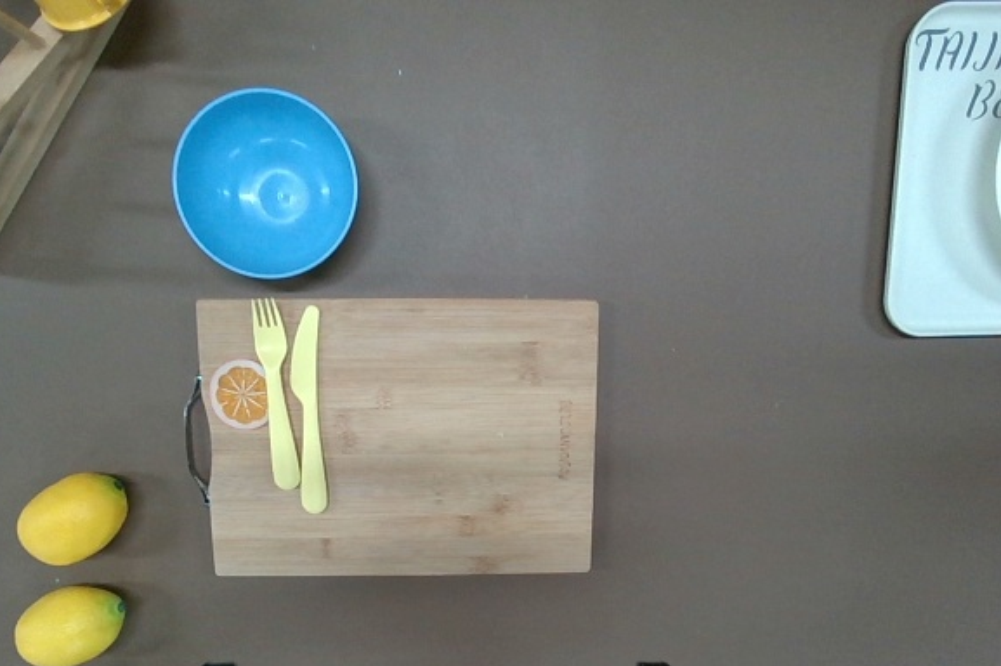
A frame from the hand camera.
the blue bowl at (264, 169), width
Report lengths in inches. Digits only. 5.2
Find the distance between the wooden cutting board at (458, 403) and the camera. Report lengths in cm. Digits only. 56.2
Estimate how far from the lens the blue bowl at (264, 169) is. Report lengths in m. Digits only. 0.524
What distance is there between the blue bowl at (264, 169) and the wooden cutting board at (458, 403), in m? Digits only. 0.240
